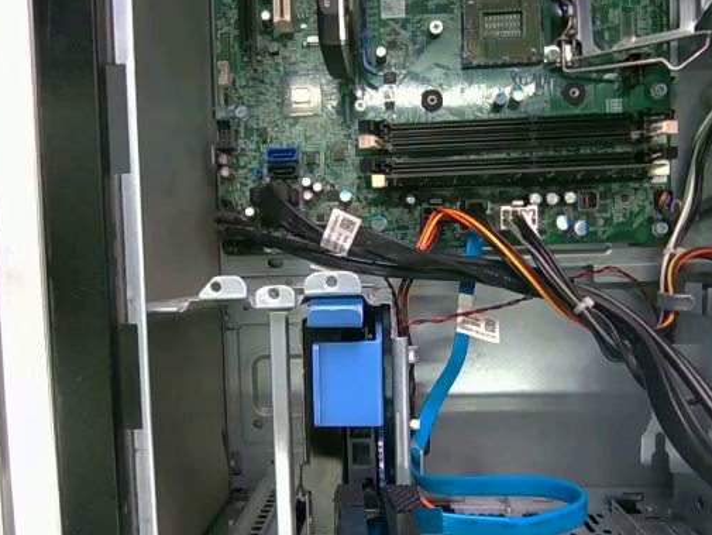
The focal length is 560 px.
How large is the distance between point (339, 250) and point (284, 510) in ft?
0.371

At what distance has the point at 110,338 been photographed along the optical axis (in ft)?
0.523

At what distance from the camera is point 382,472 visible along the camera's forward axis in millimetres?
176

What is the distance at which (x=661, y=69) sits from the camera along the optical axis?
11.94 inches

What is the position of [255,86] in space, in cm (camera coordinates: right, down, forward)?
(-5.6, -10.1, 31.7)

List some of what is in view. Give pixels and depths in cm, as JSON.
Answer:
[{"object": "blue plastic block", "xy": [348, 373], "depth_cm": 17.1}]

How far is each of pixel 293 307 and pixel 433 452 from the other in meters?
0.198

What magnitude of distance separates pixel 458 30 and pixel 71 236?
238 mm

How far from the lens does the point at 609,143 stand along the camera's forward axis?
0.298 m

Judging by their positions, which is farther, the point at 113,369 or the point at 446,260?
the point at 446,260

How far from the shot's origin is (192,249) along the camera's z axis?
261 millimetres

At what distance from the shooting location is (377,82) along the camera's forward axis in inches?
12.34

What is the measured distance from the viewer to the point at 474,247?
0.272 m

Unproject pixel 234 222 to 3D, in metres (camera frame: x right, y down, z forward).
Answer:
(-0.062, -0.023, 0.284)

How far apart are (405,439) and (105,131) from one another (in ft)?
0.436

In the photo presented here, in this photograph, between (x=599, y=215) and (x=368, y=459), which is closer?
(x=368, y=459)

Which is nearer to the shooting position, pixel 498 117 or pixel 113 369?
pixel 113 369

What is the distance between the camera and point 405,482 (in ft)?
0.590
